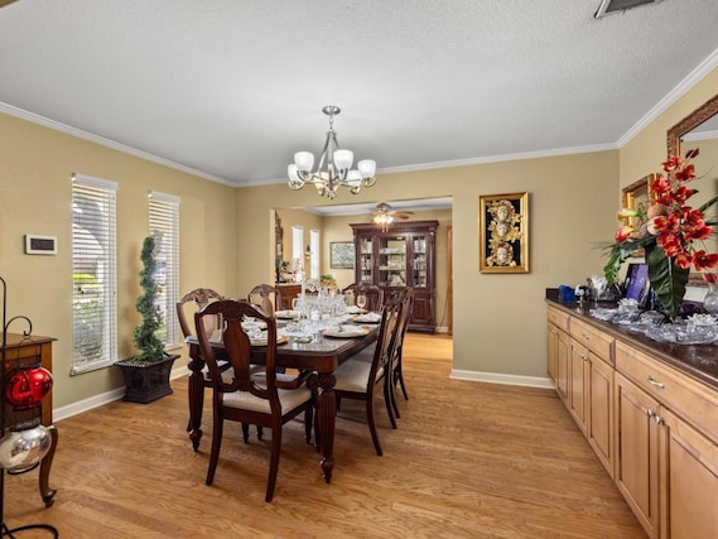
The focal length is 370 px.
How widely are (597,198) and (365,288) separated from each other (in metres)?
2.57

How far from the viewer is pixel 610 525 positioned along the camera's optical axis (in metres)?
1.83

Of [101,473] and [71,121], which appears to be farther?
[71,121]

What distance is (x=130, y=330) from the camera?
12.4ft

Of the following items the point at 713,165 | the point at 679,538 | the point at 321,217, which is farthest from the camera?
the point at 321,217

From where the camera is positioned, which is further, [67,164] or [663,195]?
[67,164]

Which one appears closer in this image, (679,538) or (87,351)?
(679,538)

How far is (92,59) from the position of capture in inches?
85.3

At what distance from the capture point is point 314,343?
2368 mm

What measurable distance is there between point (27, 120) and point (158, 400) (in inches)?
103

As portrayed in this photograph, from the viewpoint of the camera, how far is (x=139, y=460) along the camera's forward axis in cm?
245

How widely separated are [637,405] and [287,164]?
3.86m

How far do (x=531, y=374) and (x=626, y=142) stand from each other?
2482mm

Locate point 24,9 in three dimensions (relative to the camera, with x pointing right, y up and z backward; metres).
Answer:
(-1.59, 1.24, -1.76)

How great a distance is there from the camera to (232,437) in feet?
9.21

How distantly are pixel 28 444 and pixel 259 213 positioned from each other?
12.7 ft

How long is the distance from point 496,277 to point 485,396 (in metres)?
1.30

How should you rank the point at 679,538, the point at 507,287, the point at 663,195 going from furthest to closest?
the point at 507,287 → the point at 663,195 → the point at 679,538

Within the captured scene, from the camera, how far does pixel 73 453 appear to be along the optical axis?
253 cm

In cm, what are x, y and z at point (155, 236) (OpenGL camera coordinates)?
(-226, 37, -411)

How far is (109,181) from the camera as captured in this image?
11.7 ft

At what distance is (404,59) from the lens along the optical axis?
7.16 feet

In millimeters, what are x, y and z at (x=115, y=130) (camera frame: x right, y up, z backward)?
(-2162, 1233, -3279)
